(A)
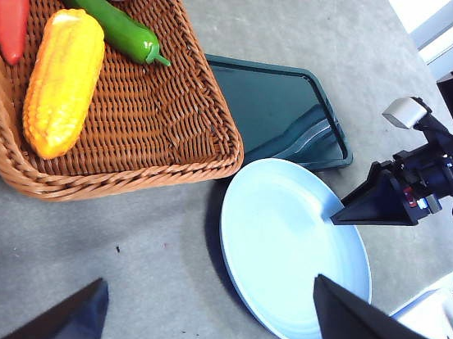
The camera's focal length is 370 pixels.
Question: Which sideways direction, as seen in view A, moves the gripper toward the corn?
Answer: Left

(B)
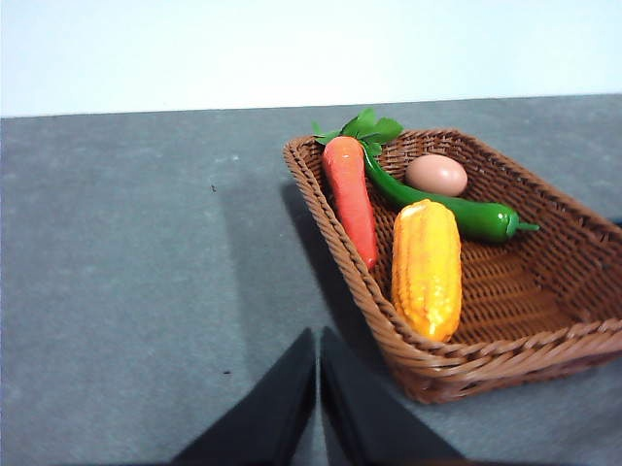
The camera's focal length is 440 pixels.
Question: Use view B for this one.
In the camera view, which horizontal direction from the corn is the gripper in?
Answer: Left

